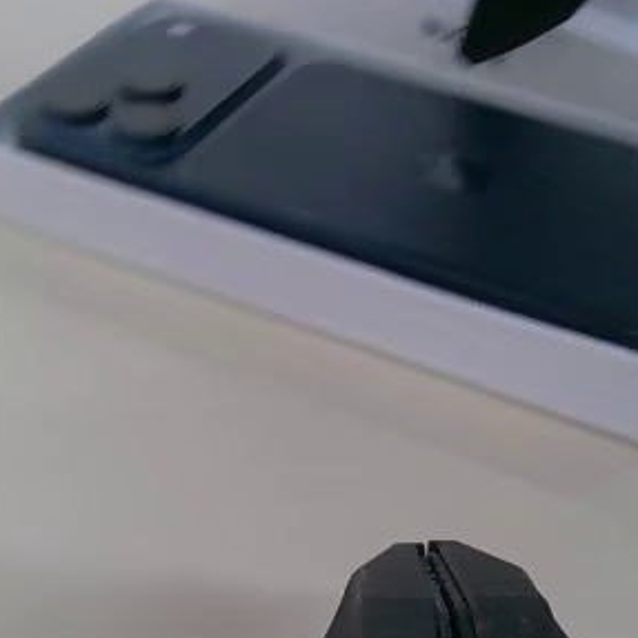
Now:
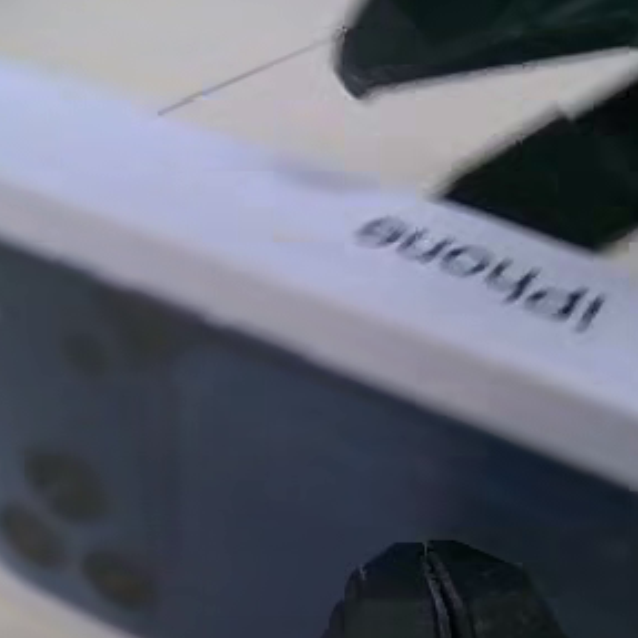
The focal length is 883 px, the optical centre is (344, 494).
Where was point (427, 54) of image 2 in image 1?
out of view
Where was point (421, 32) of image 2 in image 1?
moved
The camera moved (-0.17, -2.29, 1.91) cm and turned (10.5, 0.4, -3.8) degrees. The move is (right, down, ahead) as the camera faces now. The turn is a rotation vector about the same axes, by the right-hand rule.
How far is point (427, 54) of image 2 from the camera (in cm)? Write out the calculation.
Match in image 1: out of view, so can't triangulate
Depth by eye ≈ 9.6 cm
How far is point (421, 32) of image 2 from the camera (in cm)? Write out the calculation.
Match in image 1: it moved, so can't triangulate
Depth by eye ≈ 9.4 cm
